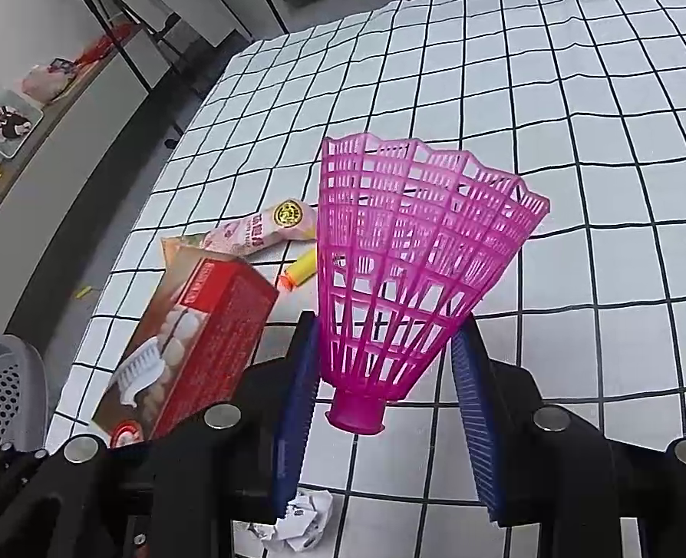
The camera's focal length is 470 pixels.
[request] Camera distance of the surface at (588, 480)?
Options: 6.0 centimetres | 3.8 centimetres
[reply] 6.0 centimetres
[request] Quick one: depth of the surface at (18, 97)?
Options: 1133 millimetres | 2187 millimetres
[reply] 1133 millimetres
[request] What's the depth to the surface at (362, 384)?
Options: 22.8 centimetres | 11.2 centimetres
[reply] 11.2 centimetres
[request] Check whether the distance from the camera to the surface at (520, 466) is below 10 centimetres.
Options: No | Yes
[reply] Yes
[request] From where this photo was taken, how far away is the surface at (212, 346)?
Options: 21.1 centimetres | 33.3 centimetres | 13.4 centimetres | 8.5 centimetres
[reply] 21.1 centimetres
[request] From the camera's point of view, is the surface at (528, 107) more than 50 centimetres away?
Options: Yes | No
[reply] No
